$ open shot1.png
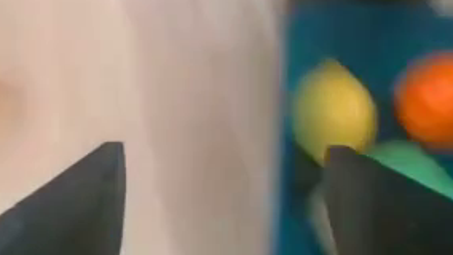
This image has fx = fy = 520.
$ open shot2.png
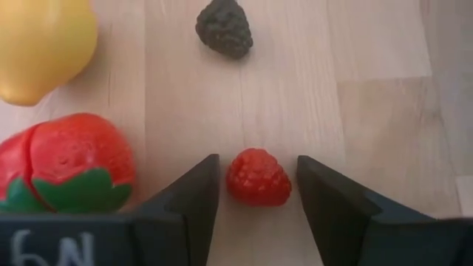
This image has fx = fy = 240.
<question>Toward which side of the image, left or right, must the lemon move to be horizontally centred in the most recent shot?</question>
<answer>Right</answer>
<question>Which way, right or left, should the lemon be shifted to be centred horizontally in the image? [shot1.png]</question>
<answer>Left</answer>
